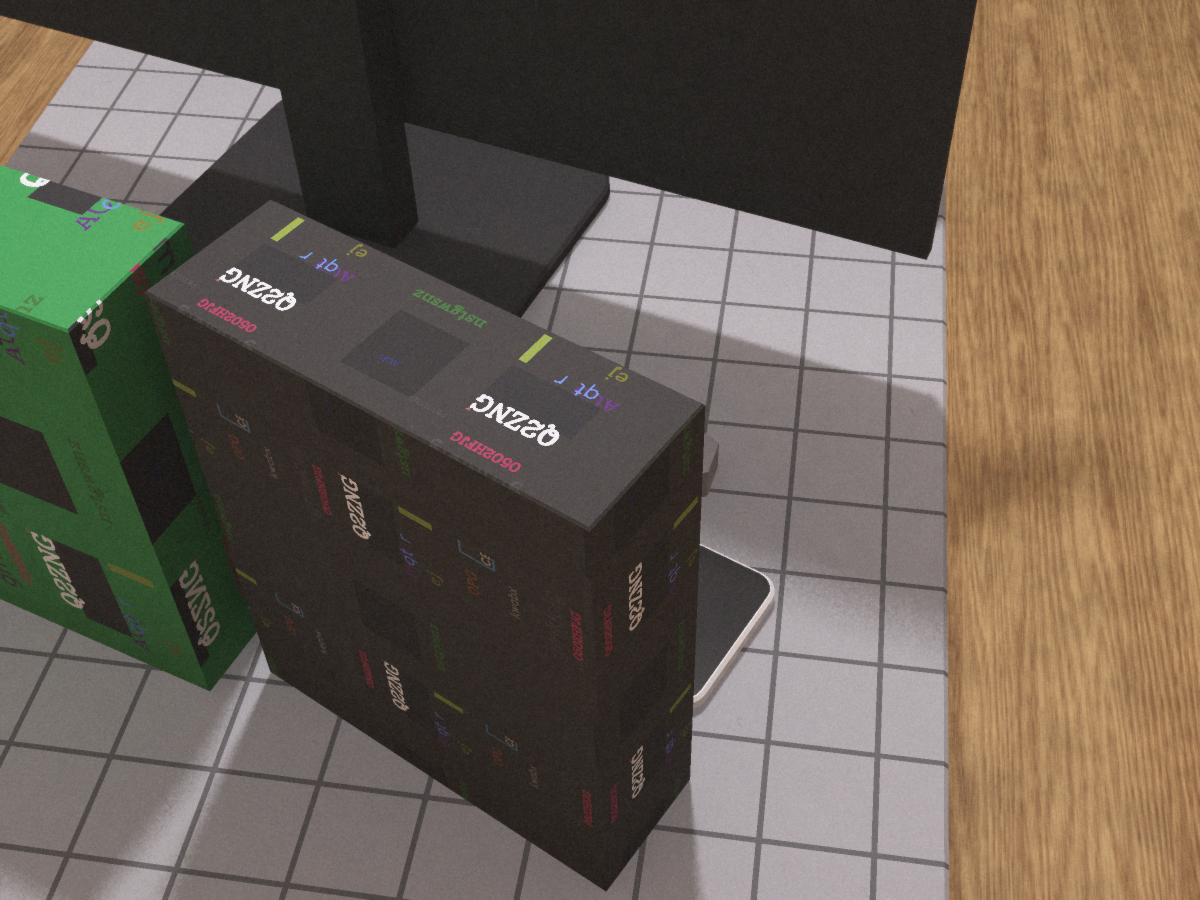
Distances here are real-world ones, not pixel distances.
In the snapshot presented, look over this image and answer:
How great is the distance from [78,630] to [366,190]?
0.27 m

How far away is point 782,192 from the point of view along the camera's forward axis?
0.68 m

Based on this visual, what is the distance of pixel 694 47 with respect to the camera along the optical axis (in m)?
0.65

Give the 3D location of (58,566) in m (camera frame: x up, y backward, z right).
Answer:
(-0.047, -0.587, -0.217)

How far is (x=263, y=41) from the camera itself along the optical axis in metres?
0.76

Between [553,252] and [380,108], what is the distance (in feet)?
0.39

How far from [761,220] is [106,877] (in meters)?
0.47

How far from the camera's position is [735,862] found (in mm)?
549

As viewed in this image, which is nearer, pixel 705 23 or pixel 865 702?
pixel 865 702

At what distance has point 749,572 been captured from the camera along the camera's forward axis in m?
0.63

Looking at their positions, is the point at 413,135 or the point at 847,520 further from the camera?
the point at 413,135

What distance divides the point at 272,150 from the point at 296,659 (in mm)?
374

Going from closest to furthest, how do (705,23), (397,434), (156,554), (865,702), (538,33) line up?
(397,434) < (156,554) < (865,702) < (705,23) < (538,33)

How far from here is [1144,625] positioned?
1604 millimetres

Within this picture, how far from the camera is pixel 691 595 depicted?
48.0 cm

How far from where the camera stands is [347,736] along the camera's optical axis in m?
0.59

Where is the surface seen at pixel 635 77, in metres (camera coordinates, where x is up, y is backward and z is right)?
(0.171, -0.670, 0.016)

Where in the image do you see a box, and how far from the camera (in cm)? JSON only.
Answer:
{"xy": [450, 526], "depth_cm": 43.3}
